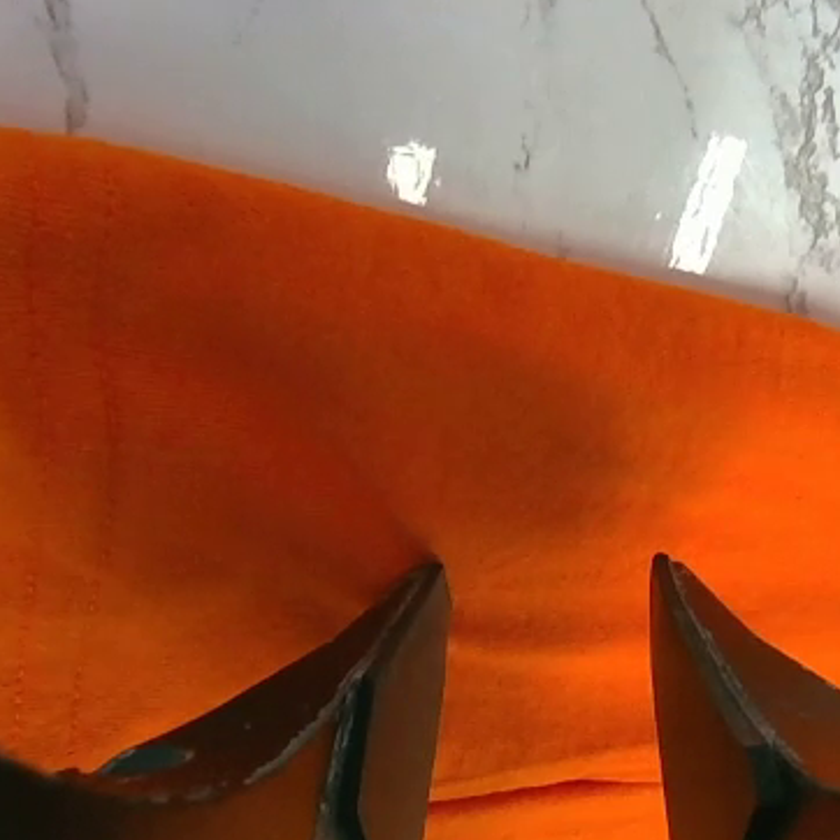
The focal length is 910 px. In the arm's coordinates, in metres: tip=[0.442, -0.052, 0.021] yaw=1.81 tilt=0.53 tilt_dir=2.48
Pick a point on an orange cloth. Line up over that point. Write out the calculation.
Orange cloth: pixel (138, 414)
Spot straight below the gripper: (527, 560)
Gap right in the image ~ -0.052 m
Gap up in the image ~ 0.041 m
Image right, in the arm's axes = (cos(yaw), sin(yaw)) = (cos(1.81), sin(1.81)) = (-0.237, 0.972)
Image up, in the arm's axes = (-sin(yaw), cos(yaw)) = (-0.972, -0.237)
Move = gap right * image right + gap up * image up = -0.052 * (-0.237, 0.972) + 0.041 * (-0.972, -0.237) = (-0.028, -0.060) m
New position = tip + move = (0.442, -0.052) + (-0.028, -0.060) = (0.414, -0.112) m
Distance to move = sqrt((-0.028)**2 + (-0.060)**2) = 0.066 m
Lined up before moving (within 0.02 m)? 0.066 >= 0.02, so no
